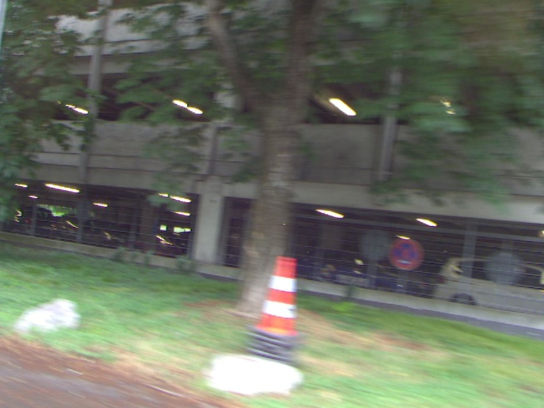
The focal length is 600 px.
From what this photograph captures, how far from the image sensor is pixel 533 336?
10341 millimetres

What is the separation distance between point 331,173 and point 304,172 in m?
0.57

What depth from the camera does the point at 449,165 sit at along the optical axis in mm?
9636

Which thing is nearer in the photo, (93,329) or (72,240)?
(93,329)

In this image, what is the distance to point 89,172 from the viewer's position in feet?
51.7

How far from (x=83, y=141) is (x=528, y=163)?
8960 millimetres

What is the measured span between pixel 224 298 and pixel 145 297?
152 cm

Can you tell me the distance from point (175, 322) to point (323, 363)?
212cm

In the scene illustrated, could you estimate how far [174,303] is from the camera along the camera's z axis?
28.9 ft

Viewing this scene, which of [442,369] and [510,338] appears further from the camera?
[510,338]

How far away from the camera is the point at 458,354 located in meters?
8.00

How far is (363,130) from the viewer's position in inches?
488

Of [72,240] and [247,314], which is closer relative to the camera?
[247,314]

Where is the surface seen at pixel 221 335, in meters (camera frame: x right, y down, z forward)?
(-0.61, 1.53, 7.20)

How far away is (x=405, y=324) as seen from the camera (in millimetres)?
9737

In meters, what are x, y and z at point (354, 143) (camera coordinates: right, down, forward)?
(1.65, -1.17, 12.39)

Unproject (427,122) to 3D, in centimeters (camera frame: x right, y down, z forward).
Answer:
(157, -79, 632)

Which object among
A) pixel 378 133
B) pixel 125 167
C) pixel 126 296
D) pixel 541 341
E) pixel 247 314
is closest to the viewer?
pixel 247 314

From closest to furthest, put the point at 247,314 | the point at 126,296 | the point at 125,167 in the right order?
the point at 247,314
the point at 126,296
the point at 125,167

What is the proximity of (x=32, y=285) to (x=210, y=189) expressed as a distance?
5186mm

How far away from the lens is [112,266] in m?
13.7

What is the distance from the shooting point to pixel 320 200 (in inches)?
500

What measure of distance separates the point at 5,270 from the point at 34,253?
3526 millimetres
